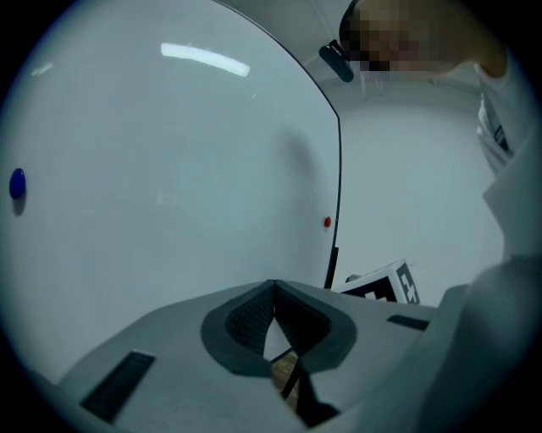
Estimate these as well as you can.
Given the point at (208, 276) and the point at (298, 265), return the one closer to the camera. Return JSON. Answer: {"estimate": "point at (208, 276)"}
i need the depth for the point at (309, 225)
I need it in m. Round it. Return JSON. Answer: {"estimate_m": 0.27}
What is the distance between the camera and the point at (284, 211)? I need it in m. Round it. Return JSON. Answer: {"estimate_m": 0.22}
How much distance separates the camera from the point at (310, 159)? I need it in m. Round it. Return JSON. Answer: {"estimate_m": 0.27}
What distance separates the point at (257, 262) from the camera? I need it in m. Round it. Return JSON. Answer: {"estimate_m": 0.18}
